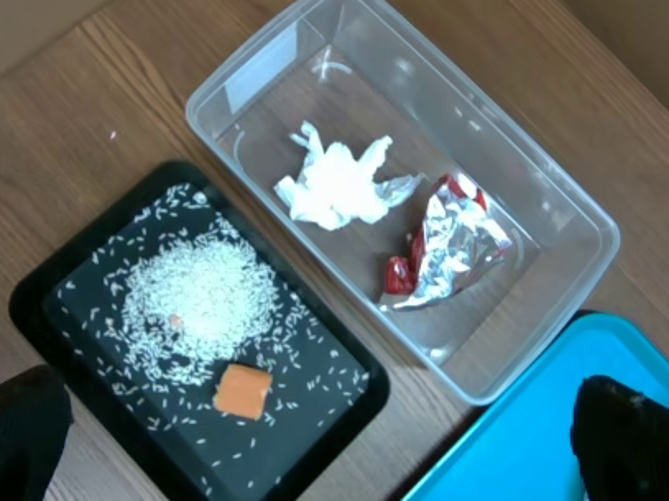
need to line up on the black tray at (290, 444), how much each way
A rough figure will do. Shift 27 mm left and 306 mm down.
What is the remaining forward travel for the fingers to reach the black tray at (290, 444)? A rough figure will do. Approx. 244 mm.
